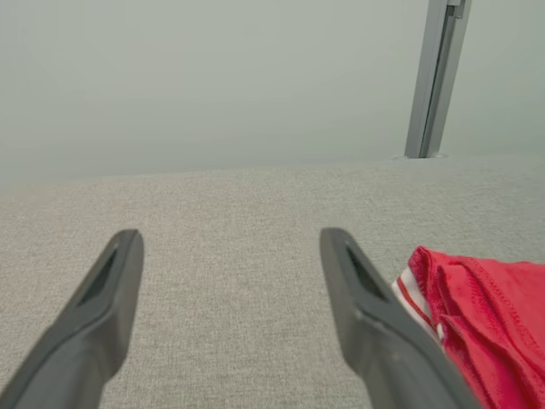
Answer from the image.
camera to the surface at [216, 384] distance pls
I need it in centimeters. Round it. 23 cm, roughly.
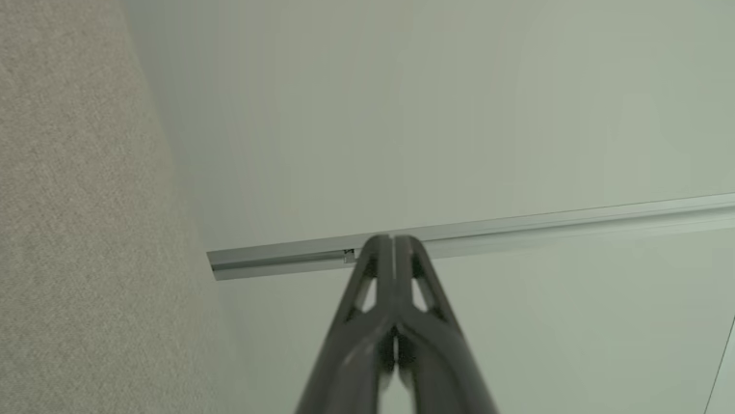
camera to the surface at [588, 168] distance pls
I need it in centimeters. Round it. 70 cm, roughly.
